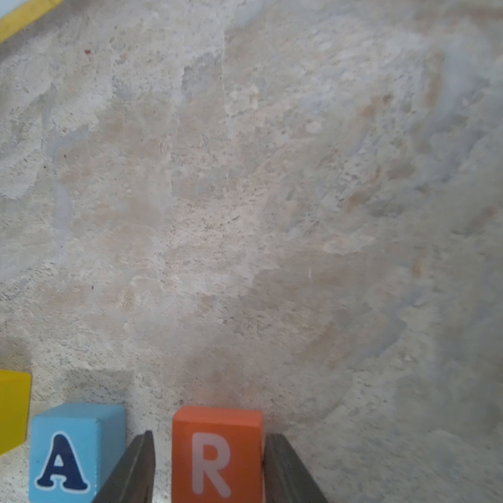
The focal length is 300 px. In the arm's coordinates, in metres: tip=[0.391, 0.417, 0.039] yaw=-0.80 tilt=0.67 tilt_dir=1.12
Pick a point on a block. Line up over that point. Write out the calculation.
Block: pixel (217, 436)
Where the gripper would land: (210, 448)
Error right in the image ≈ 0.004 m
Error up in the image ≈ 0.006 m
Image right, in the arm's axes = (cos(yaw), sin(yaw)) = (cos(-0.80), sin(-0.80)) = (0.697, -0.717)
Image up, in the arm's axes = (-sin(yaw), cos(yaw)) = (0.717, 0.697)
Move = error right × image right + error up × image up = 0.004 × (0.697, -0.717) + 0.006 × (0.717, 0.697) = (0.007, 0.001) m
New position = tip + move = (0.391, 0.417) + (0.007, 0.001) = (0.398, 0.418) m
Distance to move = √(0.007² + 0.001²) = 0.007 m
Lined up to begin with (within 0.02 m)? 0.007 < 0.02, so yes
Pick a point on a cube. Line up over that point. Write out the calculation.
Cube: pixel (78, 434)
Where the gripper would land: (210, 448)
Error right in the image ≈ -0.050 m
Error up in the image ≈ 0.000 m
Image right, in the arm's axes = (cos(yaw), sin(yaw)) = (cos(-0.80), sin(-0.80)) = (0.697, -0.717)
Image up, in the arm's axes = (-sin(yaw), cos(yaw)) = (0.717, 0.697)
Move = error right × image right + error up × image up = -0.050 × (0.697, -0.717) + 0.000 × (0.717, 0.697) = (-0.035, 0.036) m
New position = tip + move = (0.391, 0.417) + (-0.035, 0.036) = (0.356, 0.453) m
Distance to move = √((-0.035)² + 0.036²) = 0.050 m
Lined up to begin with (within 0.02 m)? 0.050 ≥ 0.02, so no
